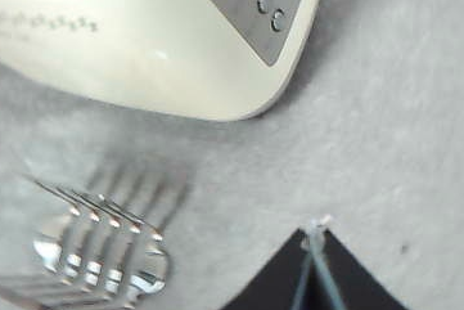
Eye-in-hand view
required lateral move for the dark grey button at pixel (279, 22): left
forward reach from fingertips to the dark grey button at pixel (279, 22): 24 centimeters
